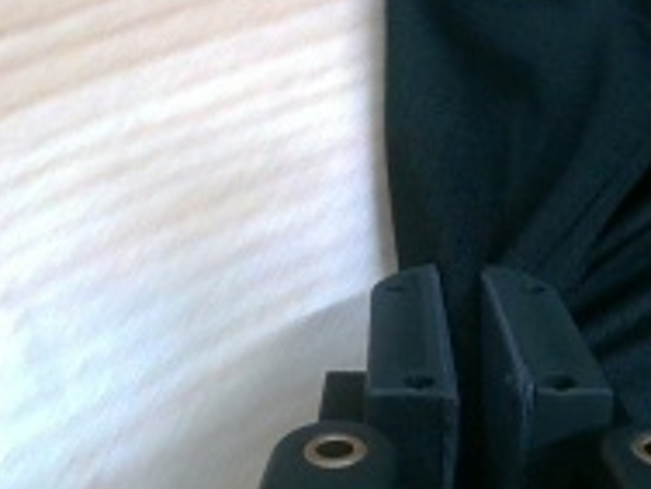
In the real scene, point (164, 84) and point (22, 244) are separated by 3.7 centimetres, point to point.
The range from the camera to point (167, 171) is 12.8 centimetres.
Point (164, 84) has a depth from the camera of 13.7 centimetres.
